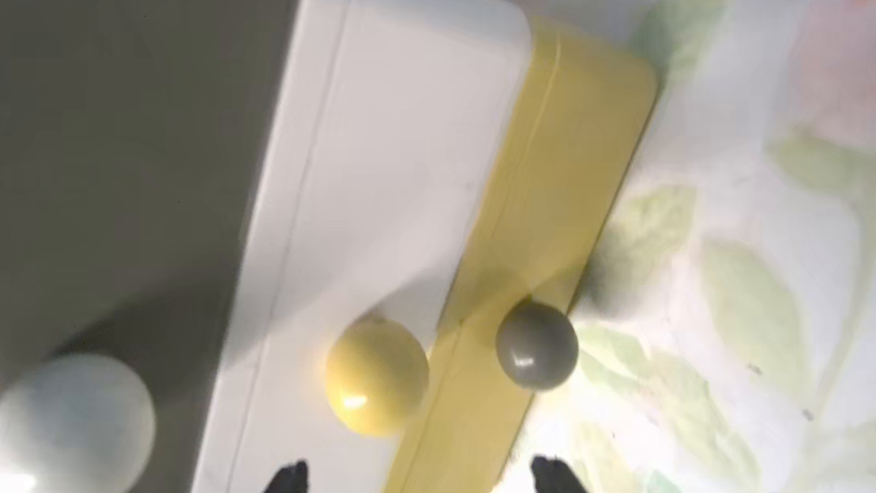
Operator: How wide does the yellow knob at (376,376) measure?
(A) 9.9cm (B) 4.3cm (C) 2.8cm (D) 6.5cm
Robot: (C) 2.8cm
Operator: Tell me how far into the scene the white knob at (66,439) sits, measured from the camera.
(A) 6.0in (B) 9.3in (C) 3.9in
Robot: (C) 3.9in
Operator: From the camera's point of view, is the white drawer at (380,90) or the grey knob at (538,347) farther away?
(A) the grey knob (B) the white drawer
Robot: (A) the grey knob
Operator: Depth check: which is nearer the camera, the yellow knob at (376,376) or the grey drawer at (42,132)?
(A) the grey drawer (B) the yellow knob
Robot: (A) the grey drawer
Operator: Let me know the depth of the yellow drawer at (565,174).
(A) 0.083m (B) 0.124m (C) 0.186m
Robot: (C) 0.186m
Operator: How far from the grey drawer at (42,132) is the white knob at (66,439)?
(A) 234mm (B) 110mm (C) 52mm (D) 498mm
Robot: (C) 52mm
